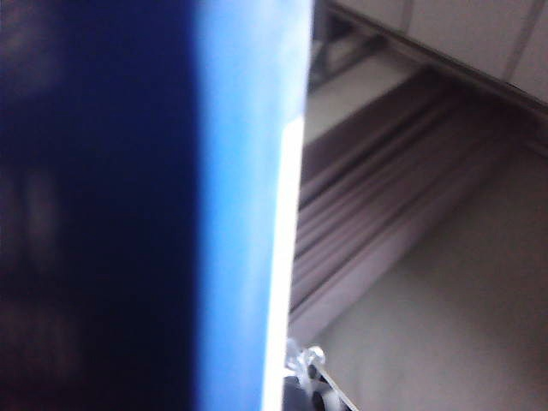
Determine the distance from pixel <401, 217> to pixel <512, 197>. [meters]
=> 0.587 meters or so.
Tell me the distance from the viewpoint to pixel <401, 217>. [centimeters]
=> I'd say 174.6 centimeters.
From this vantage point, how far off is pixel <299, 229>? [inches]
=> 68.7 inches, roughly.
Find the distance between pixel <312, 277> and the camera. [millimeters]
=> I'd say 1603 millimeters.
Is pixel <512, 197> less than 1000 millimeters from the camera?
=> No.
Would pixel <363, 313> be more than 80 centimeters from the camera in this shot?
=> Yes.
